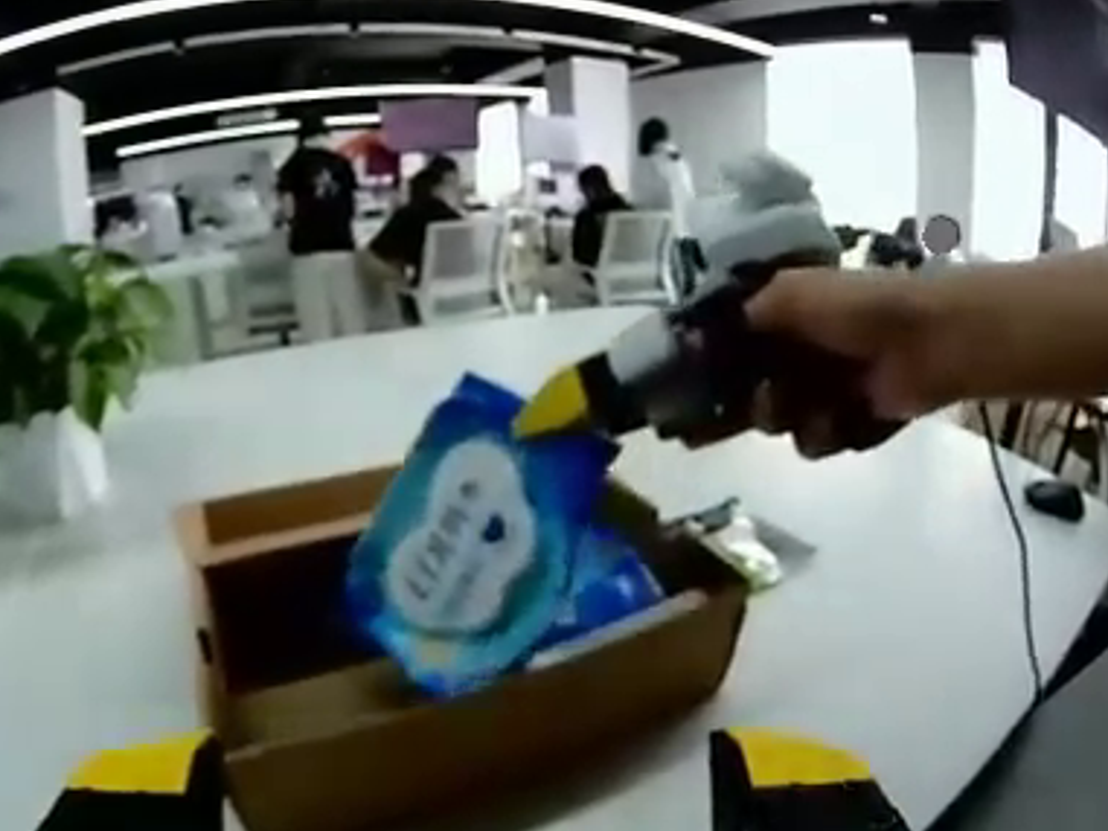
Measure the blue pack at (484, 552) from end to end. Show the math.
Physical span ≈ 14.5 cm
Opposite edges: (418, 681), (545, 436)
Apparent span = √((545 - 418)² + (681 - 436)²) = 276 px
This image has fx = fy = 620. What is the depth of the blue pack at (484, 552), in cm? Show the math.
Distance = focal length × physical span / apparent span = 620 × 14.5 / 276 = 32.6 cm
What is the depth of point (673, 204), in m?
3.486
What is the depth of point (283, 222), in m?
2.926
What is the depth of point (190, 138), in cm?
569.3
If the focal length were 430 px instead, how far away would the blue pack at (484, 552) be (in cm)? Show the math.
Distance = focal length × physical span / apparent span = 430 × 14.5 / 276 = 22.6 cm
